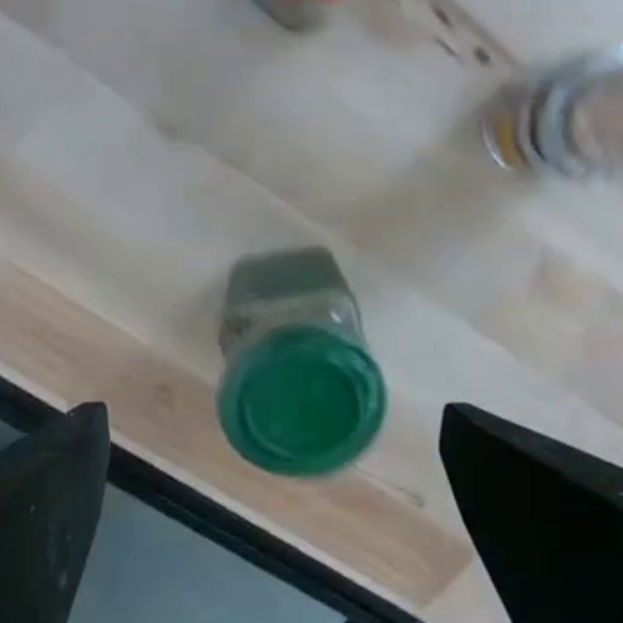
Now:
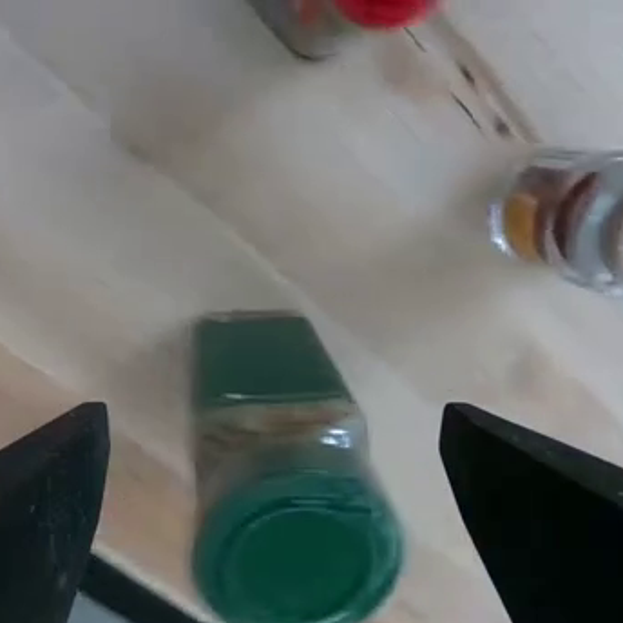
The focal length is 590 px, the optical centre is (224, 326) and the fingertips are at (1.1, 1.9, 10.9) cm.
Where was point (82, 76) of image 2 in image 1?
[119, 79]
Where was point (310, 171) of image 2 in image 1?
[316, 124]
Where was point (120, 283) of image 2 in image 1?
[170, 242]
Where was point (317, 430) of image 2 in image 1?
[317, 311]
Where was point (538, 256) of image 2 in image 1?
[522, 160]
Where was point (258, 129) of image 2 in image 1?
[266, 96]
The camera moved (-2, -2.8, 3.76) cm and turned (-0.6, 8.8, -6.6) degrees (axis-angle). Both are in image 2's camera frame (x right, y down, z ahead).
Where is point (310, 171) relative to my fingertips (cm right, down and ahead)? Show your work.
In image 1: (316, 124)
Lens distortion: small
Corrected for the turn = (316, 124) rotated by (0.6, -8.8, 6.6) degrees = (248, 127)
Parallax in x = 248 - 310 = -62 px
Pixels from centre = 248 - 224 = 24 px
Depth = (focal length * move right - pixels from centre * move ahead) / parallax = (590 * (-2) - 24 * 3.76) / (-62) = (-1180 - 90.24) / (-62) = -1270.24 / (-62) = 20.5 cm
Right of the camera = (x - centre x) * depth / focal length = (310 - 224) * 20.5 / 590 = 3.0 cm
Down from the camera = (y - centre y) * depth / focal length = (171 - 326) * 20.5 / 590 = -5.4 cm
Offset = (right, down, depth) - fingertips = (3.0, -5.4, 20.5) - (1.1, 1.9, 10.9) = (1.9, -7.3, 9.6) cm
Would the fingertips close on that exact spot? no
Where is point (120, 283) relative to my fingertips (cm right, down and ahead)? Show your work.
In image 1: (170, 242)
Lens distortion: small
Corrected for the turn = (170, 242) rotated by (0.6, -8.8, 6.6) degrees = (87, 222)
Parallax in y = 222 - 283 = -61 px
Pixels from centre = 222 - 326 = -104 px
Depth = (focal length * move down - pixels from centre * move ahead) / parallax = (590 * (-2.8) - (-104) * 3.76) / (-61) = (-1652 - (-391.04)) / (-61) = -1260.96 / (-61) = 20.7 cm
Right of the camera = (x - centre x) * depth / focal length = (120 - 224) * 20.7 / 590 = -3.6 cm
Down from the camera = (y - centre y) * depth / focal length = (283 - 326) * 20.7 / 590 = -1.5 cm
Offset = (right, down, depth) - fingertips = (-3.6, -1.5, 20.7) - (1.1, 1.9, 10.9) = (-4.7, -3.4, 9.8) cm
Would the fingertips close on that exact spot? no
